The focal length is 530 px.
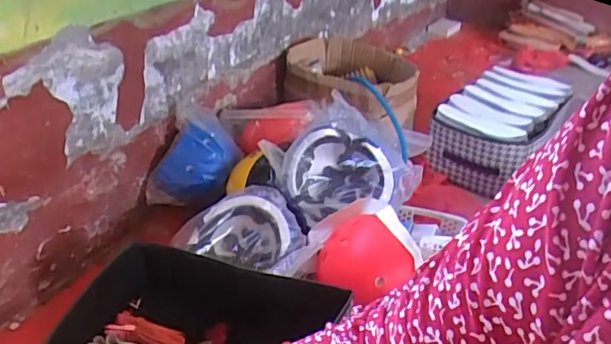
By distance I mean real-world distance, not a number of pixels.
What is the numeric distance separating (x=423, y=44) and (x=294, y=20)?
1168 mm

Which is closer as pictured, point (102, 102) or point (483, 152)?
point (102, 102)

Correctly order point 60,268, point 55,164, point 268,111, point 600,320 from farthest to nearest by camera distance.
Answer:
point 268,111 → point 60,268 → point 55,164 → point 600,320

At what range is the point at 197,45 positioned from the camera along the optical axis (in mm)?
1286

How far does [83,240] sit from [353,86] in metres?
0.75

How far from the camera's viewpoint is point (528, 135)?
1.34 m

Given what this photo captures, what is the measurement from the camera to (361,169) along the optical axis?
1.22 meters

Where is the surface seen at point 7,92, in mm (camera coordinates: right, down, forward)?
(-515, -138, 922)

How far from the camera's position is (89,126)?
109.1 cm

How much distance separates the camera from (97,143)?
112.0 centimetres

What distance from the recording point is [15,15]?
0.90 meters

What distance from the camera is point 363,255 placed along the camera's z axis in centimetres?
99.9

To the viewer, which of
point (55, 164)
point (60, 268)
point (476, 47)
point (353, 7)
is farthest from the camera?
point (476, 47)

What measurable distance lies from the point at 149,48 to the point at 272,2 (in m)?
0.41

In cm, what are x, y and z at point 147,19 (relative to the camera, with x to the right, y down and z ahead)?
(-34.1, -32.9, 114.9)

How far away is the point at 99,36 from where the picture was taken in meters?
1.06

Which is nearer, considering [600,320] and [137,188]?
[600,320]

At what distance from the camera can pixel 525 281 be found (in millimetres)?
243

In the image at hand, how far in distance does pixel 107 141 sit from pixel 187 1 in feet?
1.27

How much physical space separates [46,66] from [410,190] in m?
0.76

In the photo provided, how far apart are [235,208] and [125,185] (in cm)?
29.2

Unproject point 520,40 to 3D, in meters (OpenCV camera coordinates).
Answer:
(0.974, -0.593, 2.410)

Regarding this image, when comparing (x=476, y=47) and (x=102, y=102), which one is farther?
(x=476, y=47)
